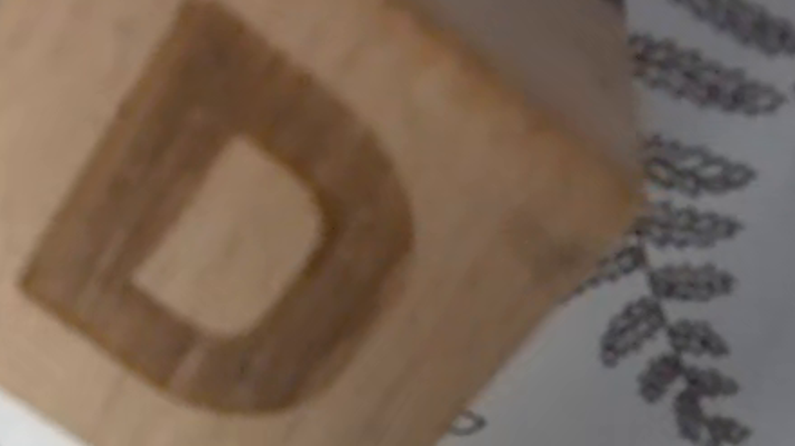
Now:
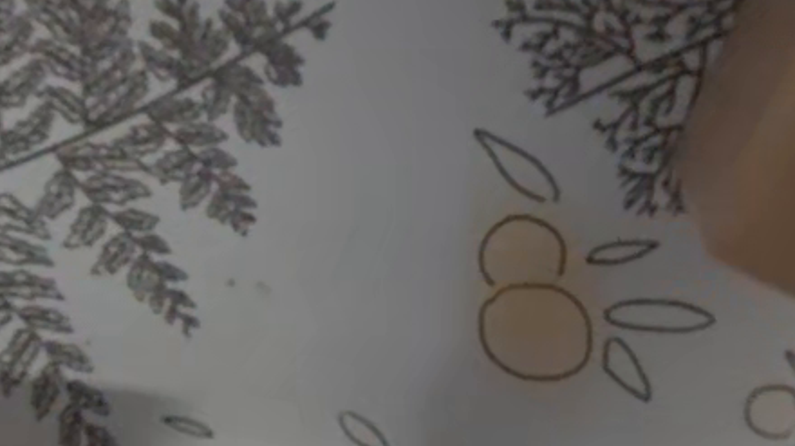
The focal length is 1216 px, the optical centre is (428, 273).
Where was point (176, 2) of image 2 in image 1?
out of view
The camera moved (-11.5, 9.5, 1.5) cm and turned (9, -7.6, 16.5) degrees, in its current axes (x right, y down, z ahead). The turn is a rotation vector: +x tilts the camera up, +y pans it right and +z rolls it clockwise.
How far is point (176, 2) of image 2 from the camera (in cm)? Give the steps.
In image 1: out of view, so can't triangulate
Depth ≈ 11.3 cm
